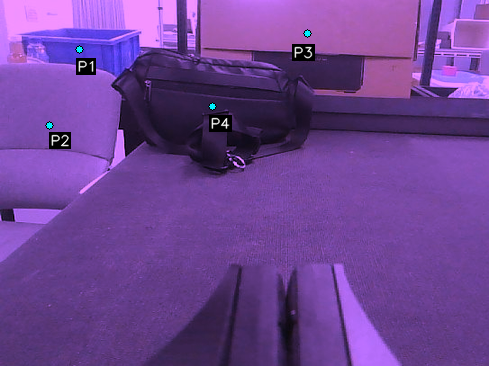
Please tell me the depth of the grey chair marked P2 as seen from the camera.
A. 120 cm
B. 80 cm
A
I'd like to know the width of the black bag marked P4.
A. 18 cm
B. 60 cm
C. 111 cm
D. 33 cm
D
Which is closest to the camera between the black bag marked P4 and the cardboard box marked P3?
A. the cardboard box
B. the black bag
B
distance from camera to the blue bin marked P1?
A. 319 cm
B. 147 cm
B
